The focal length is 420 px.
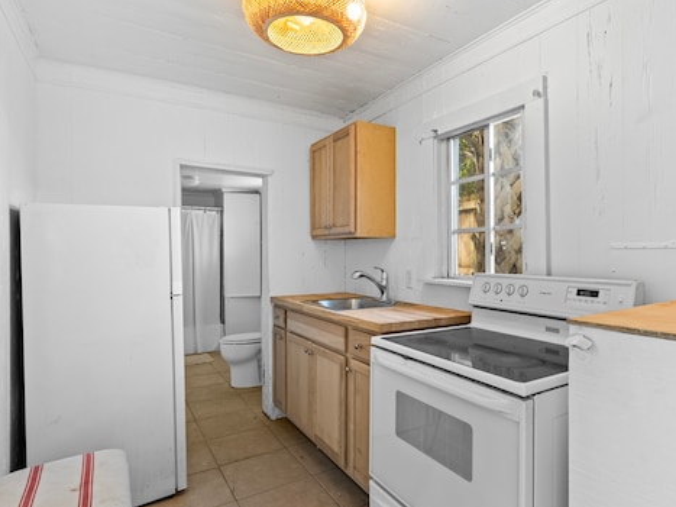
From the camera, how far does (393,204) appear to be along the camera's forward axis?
2.85m

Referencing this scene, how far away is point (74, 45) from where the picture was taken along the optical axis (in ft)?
8.03

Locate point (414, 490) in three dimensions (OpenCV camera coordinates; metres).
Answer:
(0.28, 0.84, 1.44)

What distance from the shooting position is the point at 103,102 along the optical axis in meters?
2.78

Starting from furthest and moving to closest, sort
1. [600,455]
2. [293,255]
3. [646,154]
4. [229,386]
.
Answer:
[229,386] → [293,255] → [646,154] → [600,455]

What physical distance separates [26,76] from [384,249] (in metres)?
2.21

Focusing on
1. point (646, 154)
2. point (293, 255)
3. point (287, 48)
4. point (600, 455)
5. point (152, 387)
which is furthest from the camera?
point (293, 255)

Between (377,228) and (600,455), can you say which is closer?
(600,455)

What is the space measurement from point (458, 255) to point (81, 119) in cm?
241

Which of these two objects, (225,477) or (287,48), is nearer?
(287,48)

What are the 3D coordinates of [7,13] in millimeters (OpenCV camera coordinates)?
(-1377, -1012, 1970)

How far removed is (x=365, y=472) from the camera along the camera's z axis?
1998 millimetres

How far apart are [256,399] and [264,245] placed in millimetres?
1379

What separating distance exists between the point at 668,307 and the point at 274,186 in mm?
2708

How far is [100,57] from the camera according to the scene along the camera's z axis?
2.58 metres

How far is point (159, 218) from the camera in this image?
227cm

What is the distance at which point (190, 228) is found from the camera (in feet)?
17.6

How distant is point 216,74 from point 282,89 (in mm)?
433

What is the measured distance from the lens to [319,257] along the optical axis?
3.45 meters

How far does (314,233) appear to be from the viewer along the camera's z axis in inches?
131

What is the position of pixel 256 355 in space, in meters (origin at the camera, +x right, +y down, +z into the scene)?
(-0.74, 0.96, 4.03)

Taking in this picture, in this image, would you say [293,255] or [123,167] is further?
[293,255]

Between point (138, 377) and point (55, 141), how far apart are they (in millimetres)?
1503
